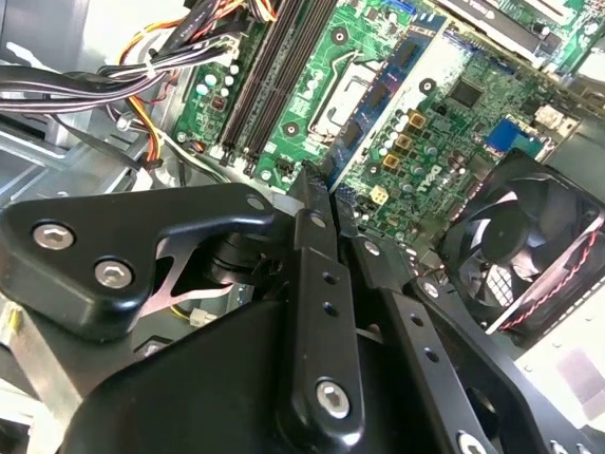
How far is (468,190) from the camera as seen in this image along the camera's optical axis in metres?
0.35

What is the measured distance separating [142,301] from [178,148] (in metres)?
0.26

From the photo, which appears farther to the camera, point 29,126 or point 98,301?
point 29,126

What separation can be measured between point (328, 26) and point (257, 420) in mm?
279

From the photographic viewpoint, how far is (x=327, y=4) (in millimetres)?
277

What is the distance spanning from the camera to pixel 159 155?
307mm

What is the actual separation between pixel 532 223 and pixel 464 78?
12.2 cm

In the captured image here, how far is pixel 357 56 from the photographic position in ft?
0.97

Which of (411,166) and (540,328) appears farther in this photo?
(411,166)

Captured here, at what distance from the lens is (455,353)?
0.10 m

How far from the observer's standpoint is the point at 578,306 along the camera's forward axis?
22.0 centimetres

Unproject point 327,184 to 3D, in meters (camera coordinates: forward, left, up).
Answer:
(0.160, -0.010, 0.016)

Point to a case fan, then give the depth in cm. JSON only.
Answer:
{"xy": [527, 247], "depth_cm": 24.8}

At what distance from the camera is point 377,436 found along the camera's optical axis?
0.227 feet

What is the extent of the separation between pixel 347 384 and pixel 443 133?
29.8 cm

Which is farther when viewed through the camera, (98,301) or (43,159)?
(43,159)

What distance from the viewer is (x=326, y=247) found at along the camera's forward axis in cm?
11.1

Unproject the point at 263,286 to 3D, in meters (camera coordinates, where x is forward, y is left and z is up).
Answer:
(0.110, 0.010, -0.016)
